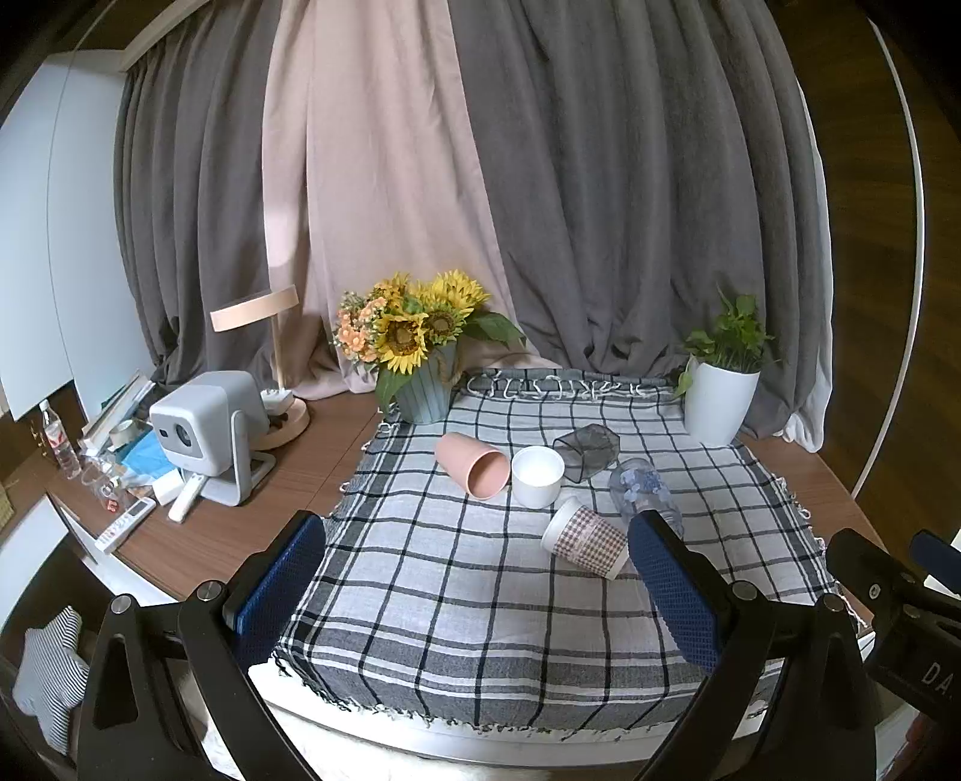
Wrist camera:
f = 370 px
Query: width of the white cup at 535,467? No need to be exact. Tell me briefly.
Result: Around 6cm, I'd say.
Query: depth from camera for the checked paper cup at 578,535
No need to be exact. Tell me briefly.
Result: Close to 36cm.
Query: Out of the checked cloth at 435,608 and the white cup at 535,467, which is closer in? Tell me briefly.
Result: Should be the checked cloth.
